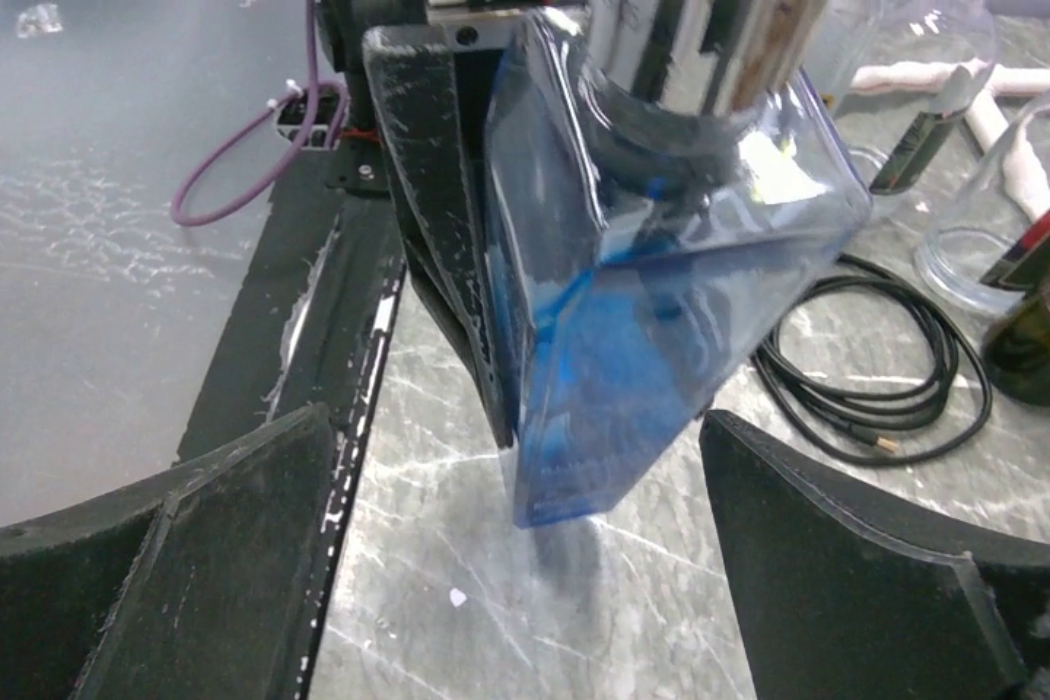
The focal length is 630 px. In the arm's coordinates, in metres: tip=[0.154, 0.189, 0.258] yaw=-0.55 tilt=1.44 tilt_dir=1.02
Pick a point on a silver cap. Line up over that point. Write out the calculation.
Silver cap: at (694, 54)
Going straight down, the gripper lands at: (513, 620)
Error right in the picture ≈ 0.026 m
Error up in the picture ≈ 0.019 m
Picture right, in the arm's axes = (cos(yaw), sin(yaw)) = (cos(-0.55), sin(-0.55)) = (0.853, -0.523)
Picture up, in the arm's axes = (-sin(yaw), cos(yaw)) = (0.523, 0.853)
Move = error right · picture right + error up · picture up = 0.026 · (0.853, -0.523) + 0.019 · (0.523, 0.853) = (0.032, 0.003) m
New position = tip + move = (0.154, 0.189) + (0.032, 0.003) = (0.186, 0.192) m
Length of the move = √(0.032² + 0.003²) = 0.032 m
Lined up before moving (within 0.02 m)? 0.032 ≥ 0.02, so no
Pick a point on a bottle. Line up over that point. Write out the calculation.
Bottle: at (677, 197)
Going straight down, the gripper lands at: (513, 620)
Error right in the picture ≈ 0.026 m
Error up in the picture ≈ 0.013 m
Picture right, in the arm's axes = (cos(yaw), sin(yaw)) = (cos(-0.55), sin(-0.55)) = (0.853, -0.523)
Picture up, in the arm's axes = (-sin(yaw), cos(yaw)) = (0.523, 0.853)
Move = error right · picture right + error up · picture up = 0.026 · (0.853, -0.523) + 0.013 · (0.523, 0.853) = (0.029, -0.003) m
New position = tip + move = (0.154, 0.189) + (0.029, -0.003) = (0.183, 0.186) m
Length of the move = √(0.029² + (-0.003)²) = 0.029 m
Lined up before moving (within 0.02 m)? 0.029 ≥ 0.02, so no
